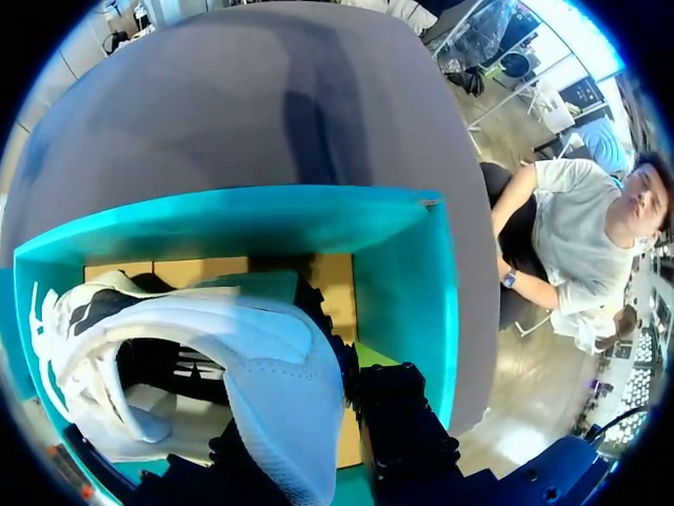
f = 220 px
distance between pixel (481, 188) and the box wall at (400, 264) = 27.4 centimeters
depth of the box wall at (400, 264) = 12.6 centimeters
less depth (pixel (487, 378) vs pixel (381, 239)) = pixel (381, 239)
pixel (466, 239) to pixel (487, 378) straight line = 23.2 centimeters
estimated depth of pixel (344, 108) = 24.5 centimeters
